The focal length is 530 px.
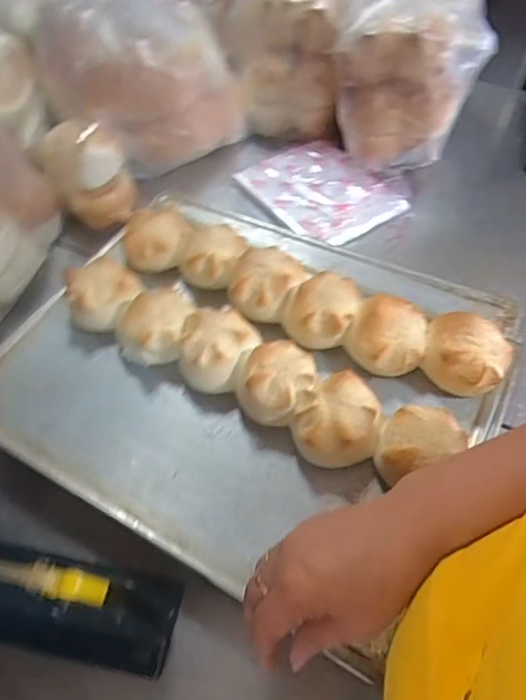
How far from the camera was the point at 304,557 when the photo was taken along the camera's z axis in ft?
0.99

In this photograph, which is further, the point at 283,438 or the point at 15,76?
the point at 15,76

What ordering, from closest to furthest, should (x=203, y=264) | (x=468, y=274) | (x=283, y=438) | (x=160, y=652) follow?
(x=160, y=652) < (x=283, y=438) < (x=203, y=264) < (x=468, y=274)

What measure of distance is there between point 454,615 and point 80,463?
0.34 meters

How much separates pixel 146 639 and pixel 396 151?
0.64 m

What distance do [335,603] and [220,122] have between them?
650 mm

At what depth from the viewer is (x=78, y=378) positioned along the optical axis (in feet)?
1.74

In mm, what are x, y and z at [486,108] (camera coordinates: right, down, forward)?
(342, -371, 810)

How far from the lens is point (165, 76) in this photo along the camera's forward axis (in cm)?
65.3

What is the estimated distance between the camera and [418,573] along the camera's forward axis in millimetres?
292

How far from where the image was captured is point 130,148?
2.271 ft

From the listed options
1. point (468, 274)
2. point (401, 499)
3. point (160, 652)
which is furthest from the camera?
point (468, 274)

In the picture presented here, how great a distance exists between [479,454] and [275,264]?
0.937 ft

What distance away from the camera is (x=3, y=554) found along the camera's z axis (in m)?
0.45

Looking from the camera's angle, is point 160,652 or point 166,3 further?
point 166,3

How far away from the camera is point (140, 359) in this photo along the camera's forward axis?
0.52 metres

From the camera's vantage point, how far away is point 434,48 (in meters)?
0.62

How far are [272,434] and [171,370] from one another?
0.12 meters

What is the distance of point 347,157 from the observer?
2.330ft

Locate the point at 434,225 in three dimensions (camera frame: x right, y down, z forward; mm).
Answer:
(222, -161, 687)

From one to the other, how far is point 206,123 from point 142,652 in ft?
2.08

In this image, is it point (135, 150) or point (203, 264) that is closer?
point (203, 264)

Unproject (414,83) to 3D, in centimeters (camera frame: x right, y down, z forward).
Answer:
(18.7, -33.0, 65.4)
